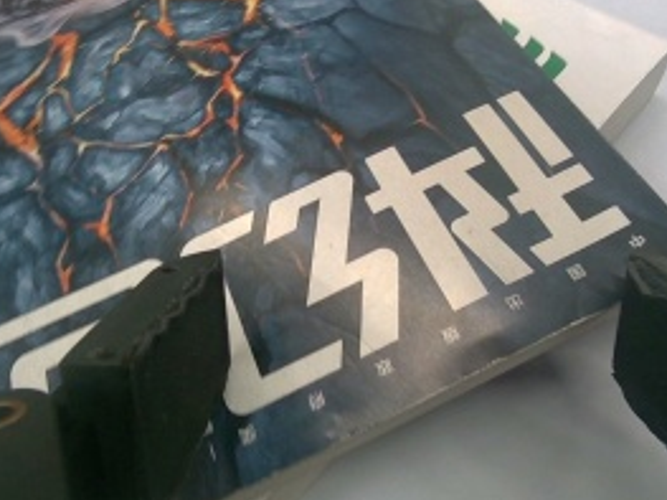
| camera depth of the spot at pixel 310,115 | 5 in. |
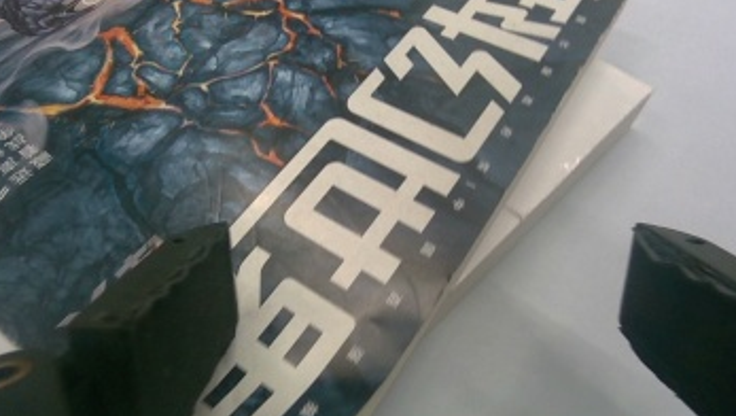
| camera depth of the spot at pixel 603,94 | 5 in. |
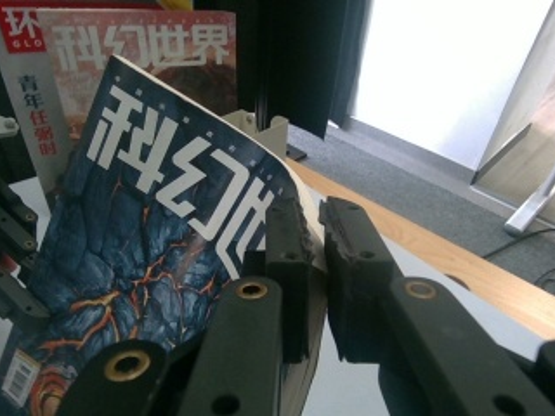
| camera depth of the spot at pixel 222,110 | 18 in. |
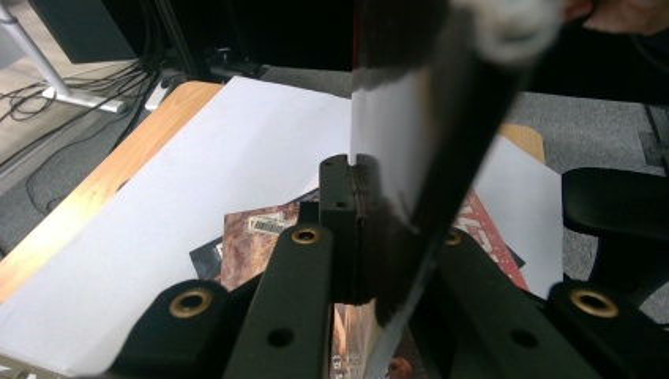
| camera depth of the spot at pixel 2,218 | 50 in. |
